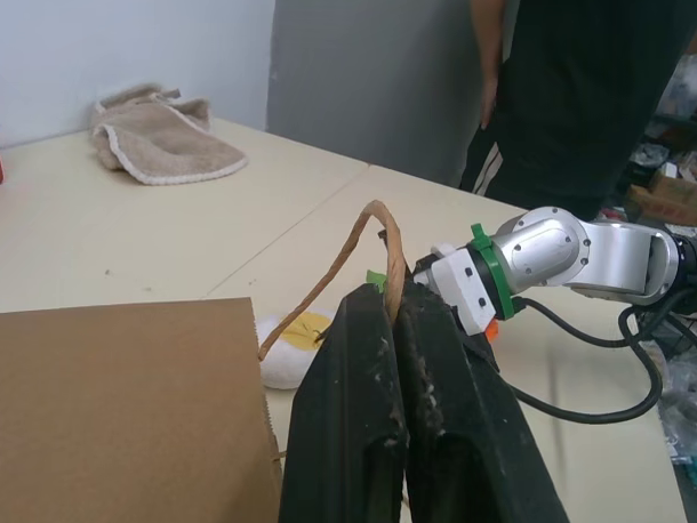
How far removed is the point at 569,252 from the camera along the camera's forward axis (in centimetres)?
30.8

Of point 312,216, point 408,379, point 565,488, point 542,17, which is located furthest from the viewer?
point 542,17

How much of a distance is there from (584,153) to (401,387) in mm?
957

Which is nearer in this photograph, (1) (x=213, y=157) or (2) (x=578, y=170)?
(1) (x=213, y=157)

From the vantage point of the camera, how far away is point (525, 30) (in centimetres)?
85.8

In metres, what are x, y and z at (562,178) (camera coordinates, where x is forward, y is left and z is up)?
(0.898, -0.430, 0.167)

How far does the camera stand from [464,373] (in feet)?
0.206

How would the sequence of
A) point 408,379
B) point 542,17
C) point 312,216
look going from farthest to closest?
point 542,17 > point 312,216 > point 408,379

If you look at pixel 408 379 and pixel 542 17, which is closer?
pixel 408 379

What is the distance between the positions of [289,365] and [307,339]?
2.7 cm

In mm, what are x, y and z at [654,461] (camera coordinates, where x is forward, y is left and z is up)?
(318, -219, -144)

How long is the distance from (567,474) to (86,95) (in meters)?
0.738

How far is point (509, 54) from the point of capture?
2.930 feet

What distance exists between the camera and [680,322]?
1.082ft

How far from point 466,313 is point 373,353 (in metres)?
0.219

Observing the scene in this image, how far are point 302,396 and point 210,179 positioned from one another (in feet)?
1.875

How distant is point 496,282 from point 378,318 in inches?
9.52

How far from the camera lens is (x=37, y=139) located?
0.612 meters

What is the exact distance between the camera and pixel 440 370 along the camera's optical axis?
2.49 inches

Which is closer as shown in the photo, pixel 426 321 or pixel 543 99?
pixel 426 321

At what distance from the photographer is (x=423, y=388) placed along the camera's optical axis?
6.1 cm

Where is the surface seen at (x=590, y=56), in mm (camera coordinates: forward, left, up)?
(827, -450, 382)

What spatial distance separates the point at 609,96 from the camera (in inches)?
33.03
